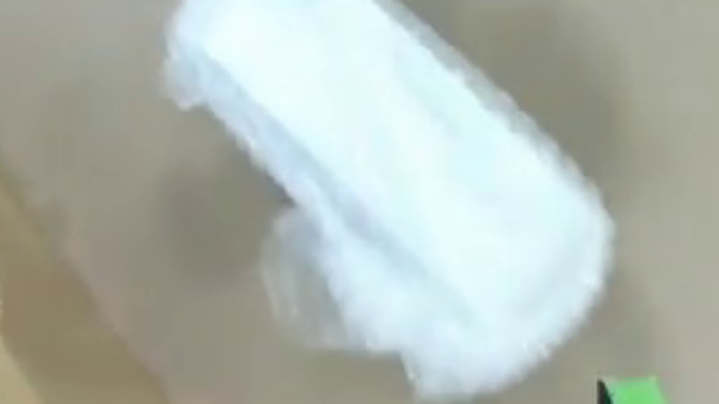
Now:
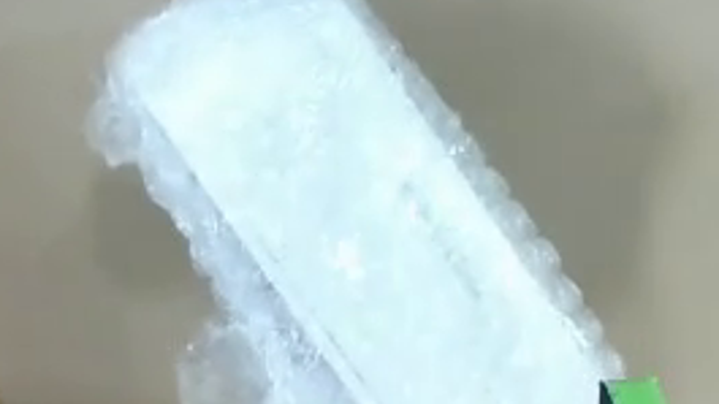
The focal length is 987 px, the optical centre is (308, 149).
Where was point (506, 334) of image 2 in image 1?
[483, 154]
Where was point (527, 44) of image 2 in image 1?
out of view
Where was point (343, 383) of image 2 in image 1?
[374, 212]
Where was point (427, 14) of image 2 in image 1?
out of view
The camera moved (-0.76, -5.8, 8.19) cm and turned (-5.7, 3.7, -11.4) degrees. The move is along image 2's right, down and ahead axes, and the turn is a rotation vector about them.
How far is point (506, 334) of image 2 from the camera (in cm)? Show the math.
Match in image 1: (483, 154)
Lens distortion: small
Corrected for the turn = (483, 154) rotated by (5.7, -3.7, 11.4) degrees = (424, 85)
Parallax in y = 85 − 334 = -249 px
Pixels from centre = 85 − 149 = -64 px
Depth = (focal length × move down − pixels from centre × move ahead) ÷ parallax = (987 × (-5.8) − (-64) × 8.19) ÷ (-249) = (-5724.6 − (-524.16)) ÷ (-249) = -5200.44 ÷ (-249) = 20.9 cm
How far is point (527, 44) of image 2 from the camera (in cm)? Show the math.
Match in image 1: out of view, so can't triangulate
Estimated depth ≈ 27.3 cm
